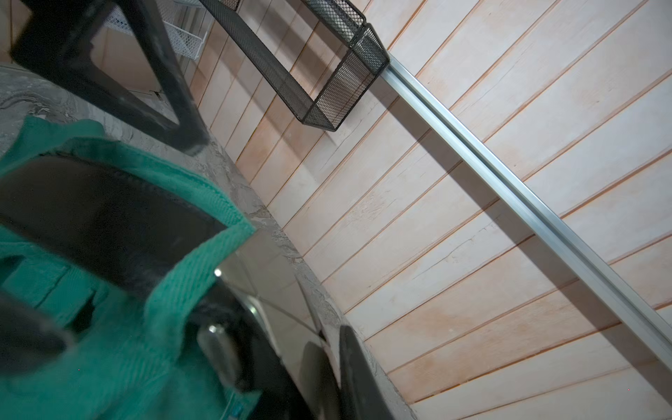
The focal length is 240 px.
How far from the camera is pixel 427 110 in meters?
0.356

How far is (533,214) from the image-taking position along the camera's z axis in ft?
1.067

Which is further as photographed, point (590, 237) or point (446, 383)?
point (446, 383)

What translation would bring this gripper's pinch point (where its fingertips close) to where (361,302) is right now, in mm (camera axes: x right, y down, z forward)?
(81, 138, 402)

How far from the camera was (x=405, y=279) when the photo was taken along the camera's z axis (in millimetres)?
449

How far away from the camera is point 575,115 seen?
30.4cm

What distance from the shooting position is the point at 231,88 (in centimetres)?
58.1

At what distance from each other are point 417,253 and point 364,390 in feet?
1.342

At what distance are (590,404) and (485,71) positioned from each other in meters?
0.466

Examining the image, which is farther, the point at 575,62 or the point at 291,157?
the point at 291,157

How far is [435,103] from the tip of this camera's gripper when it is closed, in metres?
0.365

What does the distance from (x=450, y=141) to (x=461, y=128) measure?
22 mm

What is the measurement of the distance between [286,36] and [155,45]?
1.479ft

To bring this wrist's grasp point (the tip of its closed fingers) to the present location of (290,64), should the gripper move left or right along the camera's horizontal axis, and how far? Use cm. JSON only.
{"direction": "left", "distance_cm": 6.7}

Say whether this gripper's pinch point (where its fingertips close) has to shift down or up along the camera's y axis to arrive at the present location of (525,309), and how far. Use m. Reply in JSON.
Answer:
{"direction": "down", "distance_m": 0.098}

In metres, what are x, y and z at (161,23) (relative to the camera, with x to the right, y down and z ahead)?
(-0.070, -0.075, 0.102)

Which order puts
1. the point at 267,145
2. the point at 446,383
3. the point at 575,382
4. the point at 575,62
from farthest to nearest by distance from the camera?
the point at 267,145, the point at 446,383, the point at 575,382, the point at 575,62

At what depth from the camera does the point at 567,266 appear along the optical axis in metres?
0.333

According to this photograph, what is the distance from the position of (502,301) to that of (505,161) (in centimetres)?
20.7

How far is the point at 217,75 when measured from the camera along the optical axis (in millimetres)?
597

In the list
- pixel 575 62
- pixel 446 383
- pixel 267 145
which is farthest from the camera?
pixel 267 145

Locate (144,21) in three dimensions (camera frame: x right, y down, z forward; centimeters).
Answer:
(-7.0, -6.9, 9.3)

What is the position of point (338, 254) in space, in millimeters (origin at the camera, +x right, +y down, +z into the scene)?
(34, 96, 514)

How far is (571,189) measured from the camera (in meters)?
0.317

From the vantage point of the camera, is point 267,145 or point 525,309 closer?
point 525,309

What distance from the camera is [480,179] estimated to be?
1.222 feet

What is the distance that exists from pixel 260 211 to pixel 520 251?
1.605 ft
